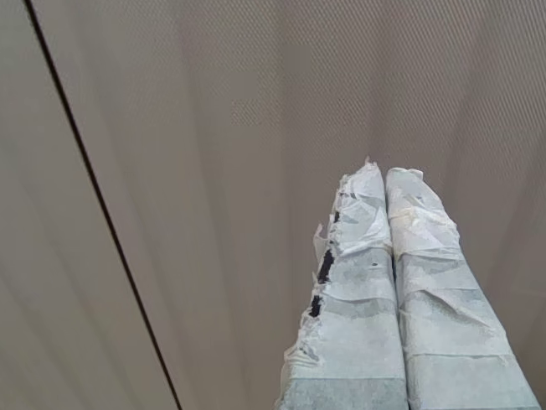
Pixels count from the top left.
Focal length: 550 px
Operator: Checking: how far is the surface at (120, 391) from my camera right now (inches)?
Robot: 39.7 inches.
Operator: How much more remote from the camera is the surface at (0, 312) than the surface at (531, 4) (inches)?
Robot: 14.7 inches.
Operator: How far away does the surface at (254, 321) sit from the point where this was shot (inches)?
Robot: 33.5 inches.
Operator: Which is the far one, the surface at (269, 64) or the surface at (286, 288)?
Robot: The surface at (286, 288).
Operator: The surface at (254, 321) and the surface at (286, 288): distance (inches)?
Robot: 3.9 inches.
Operator: How far does the surface at (358, 32) lie from the point of view of this shot (inches)?
Robot: 21.1 inches.
